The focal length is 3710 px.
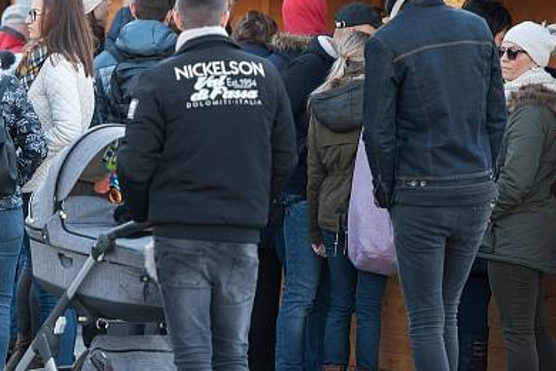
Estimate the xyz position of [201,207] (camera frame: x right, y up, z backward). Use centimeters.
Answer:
(-27, -8, -1336)

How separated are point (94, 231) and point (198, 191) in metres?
1.56

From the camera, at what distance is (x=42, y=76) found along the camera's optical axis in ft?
56.6

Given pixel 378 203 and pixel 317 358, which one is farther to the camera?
pixel 317 358

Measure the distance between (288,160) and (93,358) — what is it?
1222 millimetres

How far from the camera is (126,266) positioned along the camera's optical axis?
46.3 feet

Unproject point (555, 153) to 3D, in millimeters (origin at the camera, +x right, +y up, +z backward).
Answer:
(1325, 154, -17786)

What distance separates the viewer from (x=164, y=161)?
13.5 metres

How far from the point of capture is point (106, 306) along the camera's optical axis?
560 inches

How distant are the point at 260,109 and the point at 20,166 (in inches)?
130

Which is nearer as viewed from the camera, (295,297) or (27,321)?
(27,321)

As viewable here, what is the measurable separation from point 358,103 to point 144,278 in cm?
428

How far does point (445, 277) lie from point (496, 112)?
754 millimetres

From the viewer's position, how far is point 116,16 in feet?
68.1

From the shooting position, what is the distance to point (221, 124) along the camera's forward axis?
1344 cm

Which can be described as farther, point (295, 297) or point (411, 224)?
point (295, 297)

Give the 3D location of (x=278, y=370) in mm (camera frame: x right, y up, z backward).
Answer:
(4, -962, -19365)

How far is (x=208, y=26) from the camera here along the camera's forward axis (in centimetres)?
1376

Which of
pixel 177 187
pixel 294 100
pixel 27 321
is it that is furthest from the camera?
pixel 294 100

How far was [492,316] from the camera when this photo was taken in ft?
64.3

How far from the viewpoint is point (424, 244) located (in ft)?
48.5

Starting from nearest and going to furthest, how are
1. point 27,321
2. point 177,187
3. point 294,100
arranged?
point 177,187
point 27,321
point 294,100

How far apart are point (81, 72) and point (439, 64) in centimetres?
292
